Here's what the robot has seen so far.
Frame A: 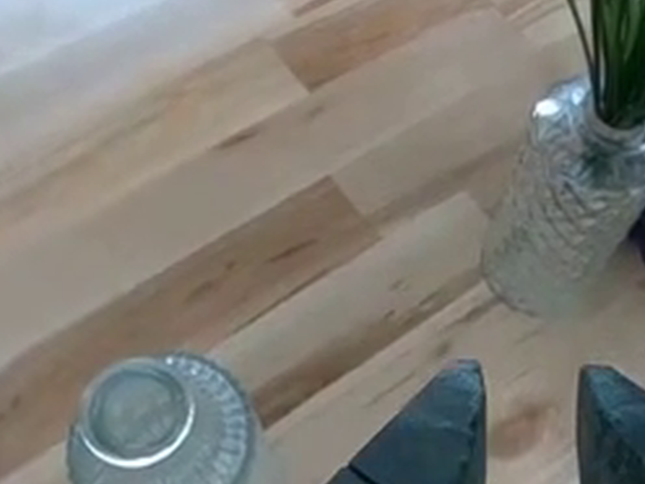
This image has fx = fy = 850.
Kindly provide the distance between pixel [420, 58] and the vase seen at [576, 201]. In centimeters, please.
18.8
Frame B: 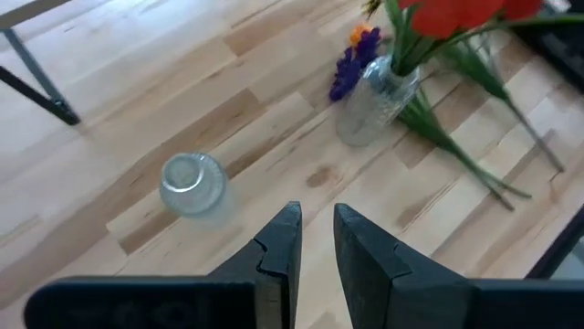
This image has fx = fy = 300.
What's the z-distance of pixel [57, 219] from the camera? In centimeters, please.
31.7
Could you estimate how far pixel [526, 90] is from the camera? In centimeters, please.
43.7
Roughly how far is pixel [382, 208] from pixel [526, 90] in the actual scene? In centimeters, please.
30.2
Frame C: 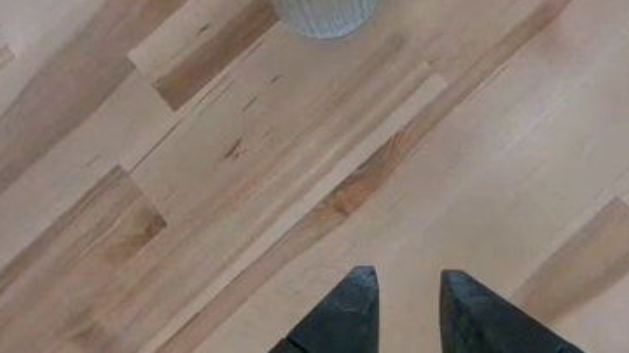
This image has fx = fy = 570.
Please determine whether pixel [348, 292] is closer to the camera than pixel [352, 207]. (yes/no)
yes
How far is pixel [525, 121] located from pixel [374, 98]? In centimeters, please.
7.4
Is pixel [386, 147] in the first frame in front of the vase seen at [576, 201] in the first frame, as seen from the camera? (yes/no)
no
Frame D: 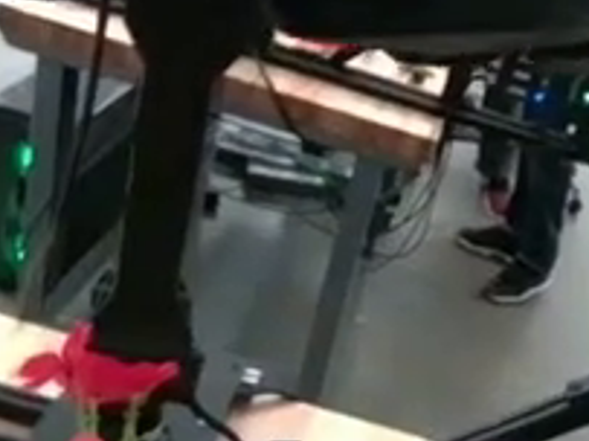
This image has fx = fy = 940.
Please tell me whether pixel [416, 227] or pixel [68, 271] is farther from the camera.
pixel [416, 227]
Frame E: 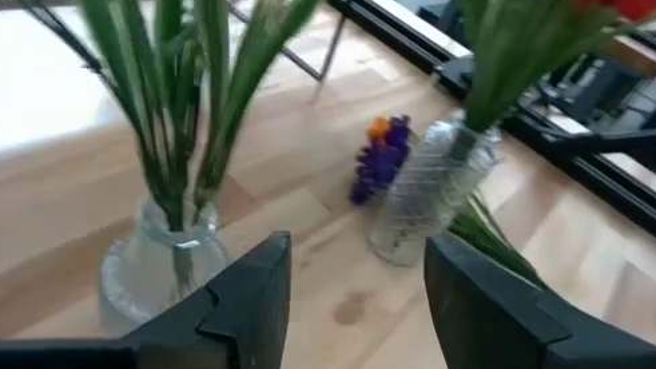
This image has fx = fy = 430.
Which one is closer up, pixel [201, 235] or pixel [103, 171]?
pixel [201, 235]
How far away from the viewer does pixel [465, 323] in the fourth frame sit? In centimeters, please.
266.6
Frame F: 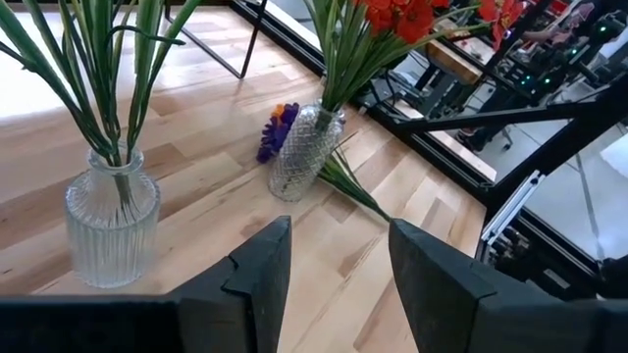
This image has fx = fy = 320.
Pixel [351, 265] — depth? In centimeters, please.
37.7
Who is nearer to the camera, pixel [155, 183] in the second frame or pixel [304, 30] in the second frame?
pixel [155, 183] in the second frame
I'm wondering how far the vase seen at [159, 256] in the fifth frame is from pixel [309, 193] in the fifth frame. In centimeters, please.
22.2
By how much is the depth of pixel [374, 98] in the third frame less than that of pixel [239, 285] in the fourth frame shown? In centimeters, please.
223.2
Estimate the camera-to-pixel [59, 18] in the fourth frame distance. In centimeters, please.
167.0
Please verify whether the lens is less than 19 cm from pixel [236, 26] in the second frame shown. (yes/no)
no
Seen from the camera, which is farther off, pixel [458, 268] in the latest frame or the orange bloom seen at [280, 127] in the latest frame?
orange bloom seen at [280, 127] in the latest frame
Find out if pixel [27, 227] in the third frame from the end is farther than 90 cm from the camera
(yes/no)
yes
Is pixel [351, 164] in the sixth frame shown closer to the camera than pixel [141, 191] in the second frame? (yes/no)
no
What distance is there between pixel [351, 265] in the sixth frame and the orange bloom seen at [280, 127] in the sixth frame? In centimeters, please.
20.1
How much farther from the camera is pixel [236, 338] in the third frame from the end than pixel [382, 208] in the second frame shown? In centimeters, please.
194.9
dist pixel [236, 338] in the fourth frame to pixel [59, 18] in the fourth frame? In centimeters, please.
91.6
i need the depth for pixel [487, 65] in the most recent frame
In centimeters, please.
152.9
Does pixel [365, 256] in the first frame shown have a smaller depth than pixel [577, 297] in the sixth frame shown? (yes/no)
yes
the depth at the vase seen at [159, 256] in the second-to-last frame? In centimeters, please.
17.2
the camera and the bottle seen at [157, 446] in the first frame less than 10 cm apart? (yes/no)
no
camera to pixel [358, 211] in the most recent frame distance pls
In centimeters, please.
44.7
